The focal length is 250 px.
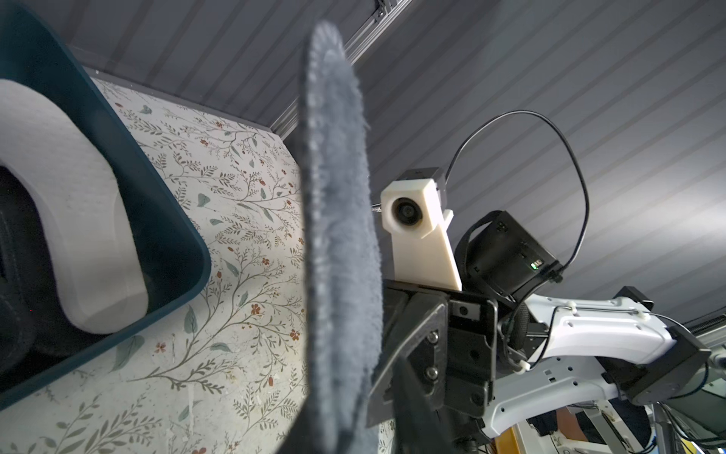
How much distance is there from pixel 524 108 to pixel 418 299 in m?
0.650

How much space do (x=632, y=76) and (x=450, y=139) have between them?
1.249ft

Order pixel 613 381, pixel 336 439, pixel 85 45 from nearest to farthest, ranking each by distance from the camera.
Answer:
pixel 336 439 → pixel 613 381 → pixel 85 45

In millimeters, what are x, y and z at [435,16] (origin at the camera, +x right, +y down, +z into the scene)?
(180, -486, 627)

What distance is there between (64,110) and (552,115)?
0.835m

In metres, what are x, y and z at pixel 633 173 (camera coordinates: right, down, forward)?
(0.606, -0.112, 0.567)

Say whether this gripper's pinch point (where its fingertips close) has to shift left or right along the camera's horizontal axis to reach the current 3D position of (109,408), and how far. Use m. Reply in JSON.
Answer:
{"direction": "left", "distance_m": 0.205}

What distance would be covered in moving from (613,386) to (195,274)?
0.527 metres

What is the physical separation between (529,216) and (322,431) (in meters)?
0.718

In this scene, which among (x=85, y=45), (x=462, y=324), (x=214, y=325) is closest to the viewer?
(x=462, y=324)

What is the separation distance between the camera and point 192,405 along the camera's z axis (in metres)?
0.247

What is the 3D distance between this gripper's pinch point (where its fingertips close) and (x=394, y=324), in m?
0.049

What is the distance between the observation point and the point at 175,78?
471mm

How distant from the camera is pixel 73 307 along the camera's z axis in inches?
7.34

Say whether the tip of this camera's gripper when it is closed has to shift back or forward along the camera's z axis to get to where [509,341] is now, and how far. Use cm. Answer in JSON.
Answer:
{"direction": "forward", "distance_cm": 14.3}

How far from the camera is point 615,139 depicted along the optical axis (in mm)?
567

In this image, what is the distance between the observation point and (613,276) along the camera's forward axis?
0.607 metres

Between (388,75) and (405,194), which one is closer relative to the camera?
(405,194)

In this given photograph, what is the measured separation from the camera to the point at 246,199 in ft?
1.584

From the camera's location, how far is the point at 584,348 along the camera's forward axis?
279 mm

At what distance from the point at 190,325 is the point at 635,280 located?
0.890 metres

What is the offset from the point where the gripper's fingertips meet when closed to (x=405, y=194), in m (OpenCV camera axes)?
(0.025, -0.068, 0.055)

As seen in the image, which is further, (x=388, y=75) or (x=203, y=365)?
(x=388, y=75)

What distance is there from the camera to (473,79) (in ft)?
2.053

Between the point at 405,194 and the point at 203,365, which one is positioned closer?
the point at 405,194

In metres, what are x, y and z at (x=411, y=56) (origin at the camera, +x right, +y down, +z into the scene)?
(0.127, -0.411, 0.656)

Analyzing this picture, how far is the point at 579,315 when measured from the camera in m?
0.276
